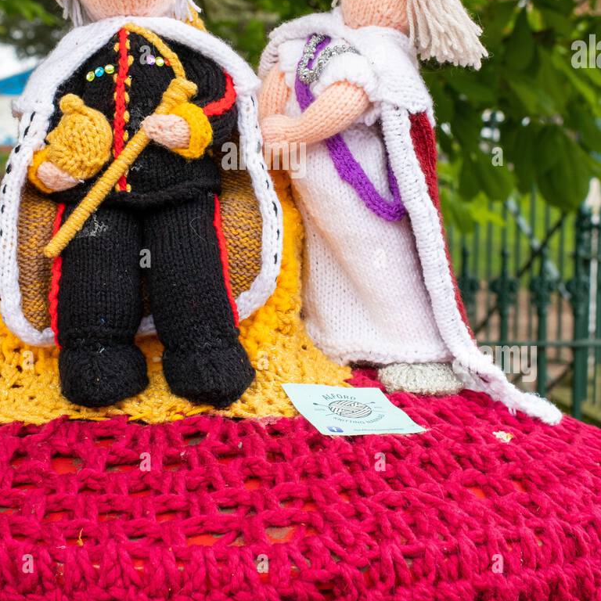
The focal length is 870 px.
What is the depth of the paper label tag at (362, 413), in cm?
95.8
